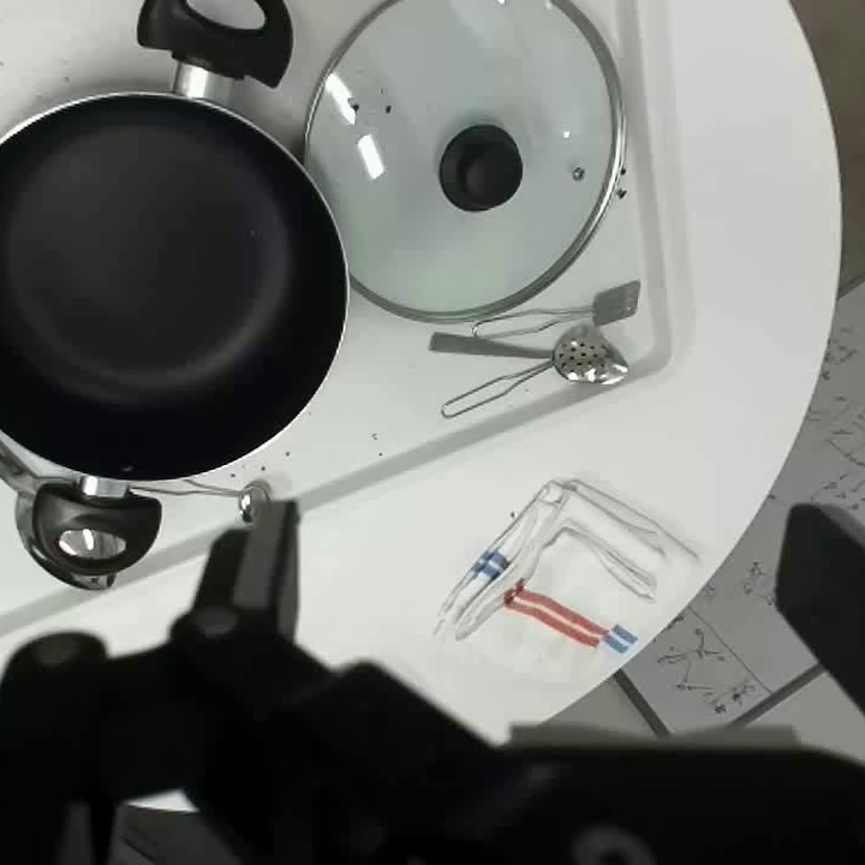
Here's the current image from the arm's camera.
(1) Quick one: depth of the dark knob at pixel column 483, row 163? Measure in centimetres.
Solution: 60.2 cm
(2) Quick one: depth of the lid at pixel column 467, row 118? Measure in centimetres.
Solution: 63.0 cm
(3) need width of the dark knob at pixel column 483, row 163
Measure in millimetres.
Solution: 60 mm
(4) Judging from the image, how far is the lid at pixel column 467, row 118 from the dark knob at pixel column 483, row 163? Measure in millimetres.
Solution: 51 mm
